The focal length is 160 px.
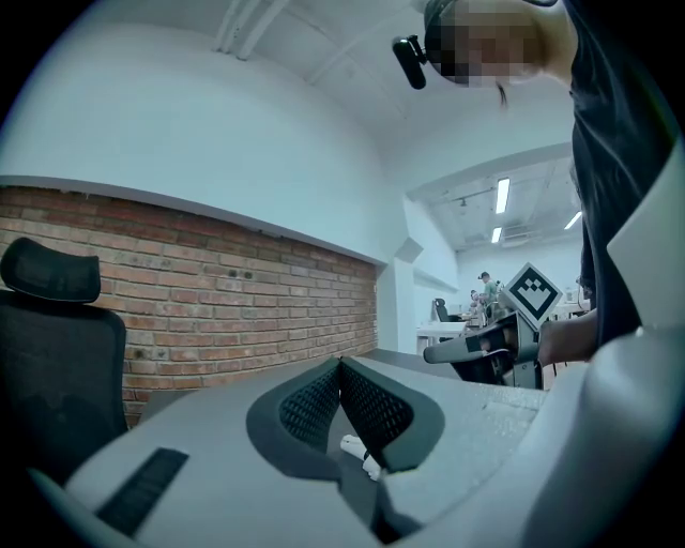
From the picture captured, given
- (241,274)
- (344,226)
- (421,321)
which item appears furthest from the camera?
(421,321)

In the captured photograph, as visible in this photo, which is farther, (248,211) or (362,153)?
(362,153)

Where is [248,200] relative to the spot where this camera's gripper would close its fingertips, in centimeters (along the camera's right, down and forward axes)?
(-41.6, -38.1, 50.7)

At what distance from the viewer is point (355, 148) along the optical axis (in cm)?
134.8

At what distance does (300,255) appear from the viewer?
0.941 metres

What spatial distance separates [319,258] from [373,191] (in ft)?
2.942

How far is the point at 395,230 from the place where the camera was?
4.547 ft

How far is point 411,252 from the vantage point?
1.491m

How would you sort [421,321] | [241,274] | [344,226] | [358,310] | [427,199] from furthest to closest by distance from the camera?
[427,199] > [421,321] > [358,310] > [344,226] > [241,274]

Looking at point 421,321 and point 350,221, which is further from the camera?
point 421,321

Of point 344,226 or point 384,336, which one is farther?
point 384,336

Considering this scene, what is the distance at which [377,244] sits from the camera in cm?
130.5

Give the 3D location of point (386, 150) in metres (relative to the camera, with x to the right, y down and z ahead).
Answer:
(0.555, -1.529, 1.650)

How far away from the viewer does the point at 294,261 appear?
90.9 centimetres

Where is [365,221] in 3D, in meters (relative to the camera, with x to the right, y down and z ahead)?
(0.190, -0.427, 1.233)

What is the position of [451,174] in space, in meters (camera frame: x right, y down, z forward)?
(0.988, -0.902, 1.152)

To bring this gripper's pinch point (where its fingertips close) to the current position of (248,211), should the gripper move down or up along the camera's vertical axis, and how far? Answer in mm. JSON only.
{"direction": "up", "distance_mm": 327}

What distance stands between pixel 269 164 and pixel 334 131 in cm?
89.8

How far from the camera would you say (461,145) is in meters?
1.048

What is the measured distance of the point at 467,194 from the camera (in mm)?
2553

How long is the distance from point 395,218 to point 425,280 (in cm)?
167.6

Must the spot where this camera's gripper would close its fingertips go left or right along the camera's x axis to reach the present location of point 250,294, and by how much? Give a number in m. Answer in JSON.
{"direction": "left", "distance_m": 0.441}

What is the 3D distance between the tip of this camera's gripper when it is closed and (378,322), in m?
1.380

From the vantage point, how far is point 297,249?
3.050ft

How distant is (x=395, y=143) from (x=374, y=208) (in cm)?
106.9

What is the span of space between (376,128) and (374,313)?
2.226 meters

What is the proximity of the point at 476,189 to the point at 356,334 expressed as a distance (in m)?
3.492
